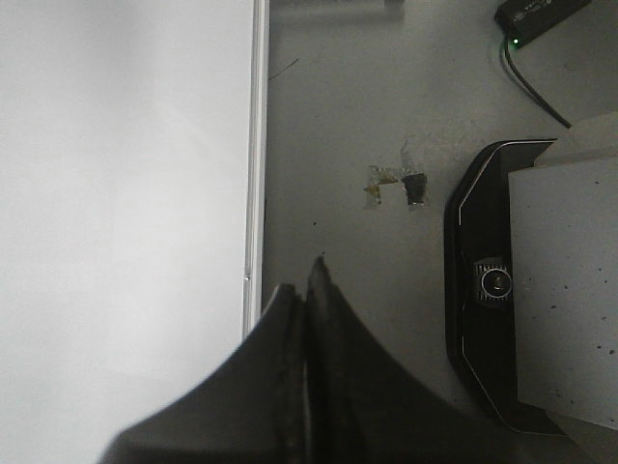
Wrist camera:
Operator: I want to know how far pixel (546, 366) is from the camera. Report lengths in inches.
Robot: 27.7
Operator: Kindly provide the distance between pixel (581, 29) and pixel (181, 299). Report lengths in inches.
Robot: 43.7
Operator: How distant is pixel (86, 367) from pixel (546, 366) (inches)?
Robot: 25.7
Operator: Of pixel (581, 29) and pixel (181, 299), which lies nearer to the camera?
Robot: pixel (181, 299)
